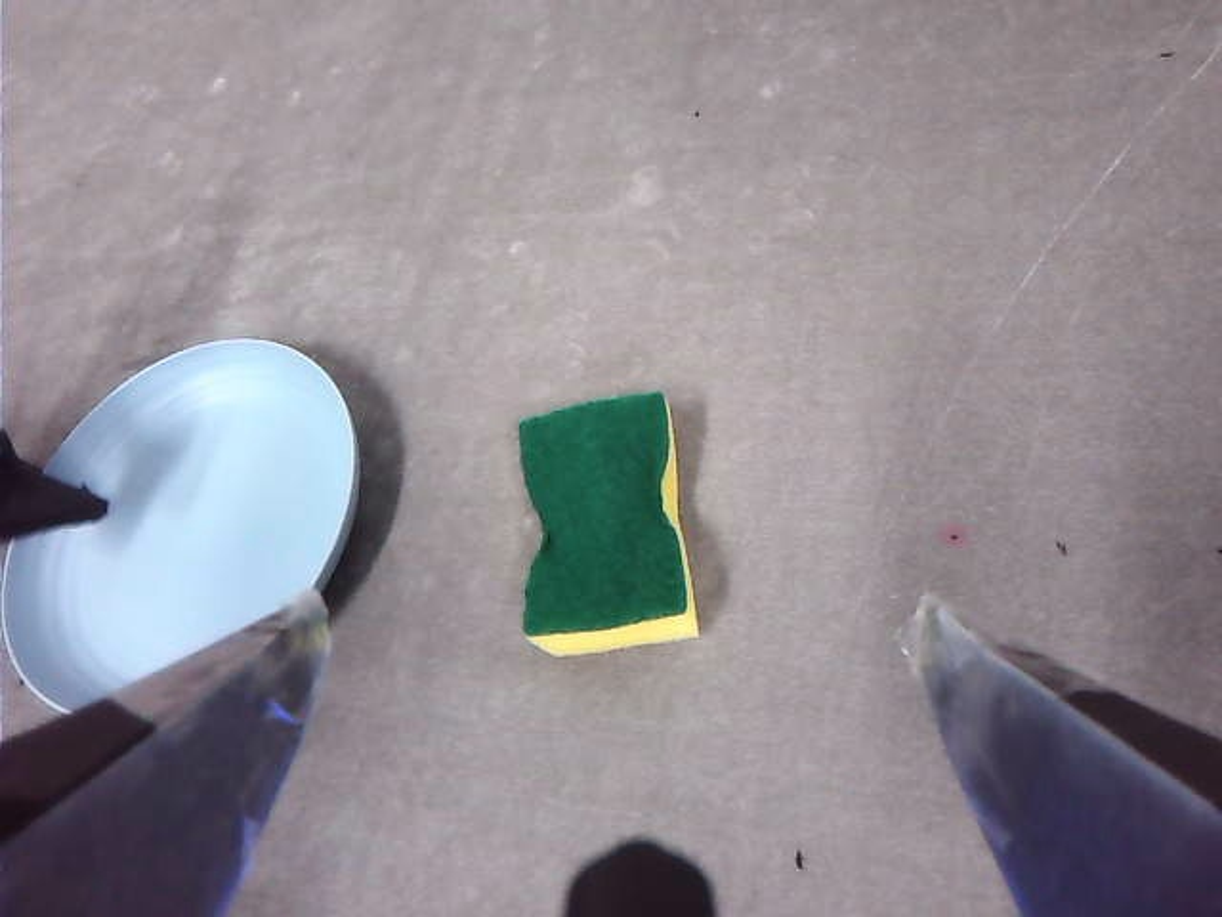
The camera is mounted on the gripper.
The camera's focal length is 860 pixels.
How much length does the sponge located at 606,522 have? Roughly is fine.
10 centimetres

the sponge located at 606,522 how wide
Roughly is fine.
6 centimetres

